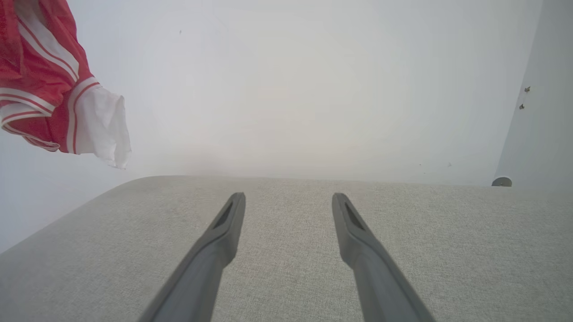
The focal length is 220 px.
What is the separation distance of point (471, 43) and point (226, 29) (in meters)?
0.53

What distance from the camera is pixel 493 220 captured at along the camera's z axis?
0.28m

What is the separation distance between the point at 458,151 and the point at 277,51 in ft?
1.59

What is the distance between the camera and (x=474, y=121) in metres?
0.48

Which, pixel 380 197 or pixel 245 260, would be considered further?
pixel 380 197

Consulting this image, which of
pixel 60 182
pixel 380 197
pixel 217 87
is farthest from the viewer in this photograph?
pixel 60 182

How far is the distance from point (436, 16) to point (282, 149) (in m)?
0.45

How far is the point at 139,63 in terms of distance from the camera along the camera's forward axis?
65.2cm

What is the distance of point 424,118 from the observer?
1.668ft

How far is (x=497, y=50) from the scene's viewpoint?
421 millimetres

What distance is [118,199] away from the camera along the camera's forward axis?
490mm

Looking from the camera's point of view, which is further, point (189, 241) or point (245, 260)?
point (189, 241)

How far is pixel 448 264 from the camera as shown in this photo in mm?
227

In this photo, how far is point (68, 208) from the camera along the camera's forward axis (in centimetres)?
83.2

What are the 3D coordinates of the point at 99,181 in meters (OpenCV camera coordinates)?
(-0.802, 0.093, 0.945)

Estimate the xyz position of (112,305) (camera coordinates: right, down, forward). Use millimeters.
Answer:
(-191, 160, 238)

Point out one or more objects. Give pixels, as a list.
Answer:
- garment [40, 90]

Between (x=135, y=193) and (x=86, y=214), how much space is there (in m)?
0.10
